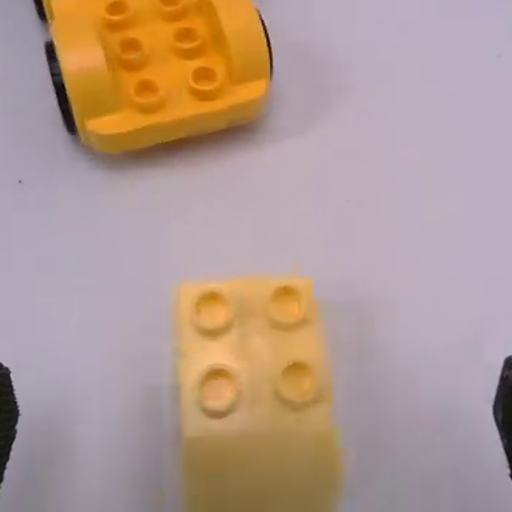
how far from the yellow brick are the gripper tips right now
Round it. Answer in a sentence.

The Euclidean distance from the gripper fingertips to the yellow brick is 0.01 m.

